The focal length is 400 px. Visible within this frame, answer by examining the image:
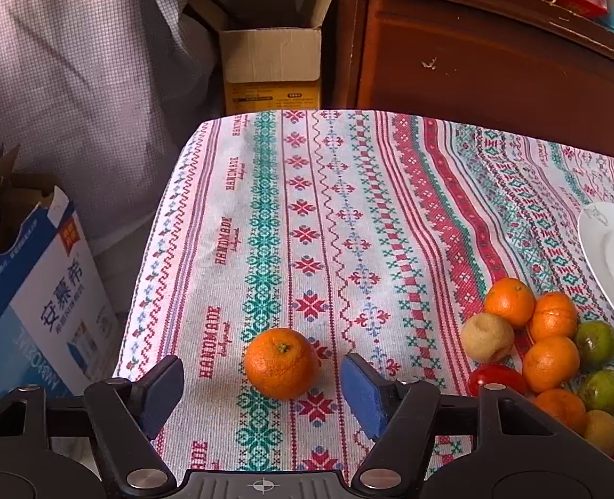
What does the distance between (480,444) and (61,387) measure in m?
0.464

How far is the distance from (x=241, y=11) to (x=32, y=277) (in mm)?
592

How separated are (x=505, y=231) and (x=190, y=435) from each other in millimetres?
250

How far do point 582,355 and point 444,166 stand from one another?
0.198 m

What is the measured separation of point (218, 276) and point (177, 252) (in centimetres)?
3.4

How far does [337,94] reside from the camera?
17.25 inches

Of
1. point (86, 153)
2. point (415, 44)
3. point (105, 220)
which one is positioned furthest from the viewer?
point (105, 220)

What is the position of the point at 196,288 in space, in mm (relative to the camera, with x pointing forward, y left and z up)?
(201, 57, -20)

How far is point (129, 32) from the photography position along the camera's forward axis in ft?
1.117

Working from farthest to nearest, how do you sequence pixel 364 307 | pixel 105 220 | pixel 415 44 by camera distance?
pixel 105 220, pixel 415 44, pixel 364 307

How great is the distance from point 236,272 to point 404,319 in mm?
93

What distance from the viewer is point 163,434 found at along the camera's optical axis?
142 millimetres

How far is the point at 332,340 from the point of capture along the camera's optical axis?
19.2 centimetres

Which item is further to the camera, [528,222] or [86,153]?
[86,153]

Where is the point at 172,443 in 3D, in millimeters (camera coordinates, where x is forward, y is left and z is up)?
(141, 53, -78)

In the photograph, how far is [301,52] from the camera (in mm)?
446

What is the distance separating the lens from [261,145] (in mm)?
316

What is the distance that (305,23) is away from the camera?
557 millimetres

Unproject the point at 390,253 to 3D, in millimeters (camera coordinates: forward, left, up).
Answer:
(240, -51, -2)

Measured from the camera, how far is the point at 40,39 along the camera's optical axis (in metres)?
0.306

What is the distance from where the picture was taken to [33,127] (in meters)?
0.360

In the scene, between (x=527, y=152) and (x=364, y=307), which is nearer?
(x=364, y=307)
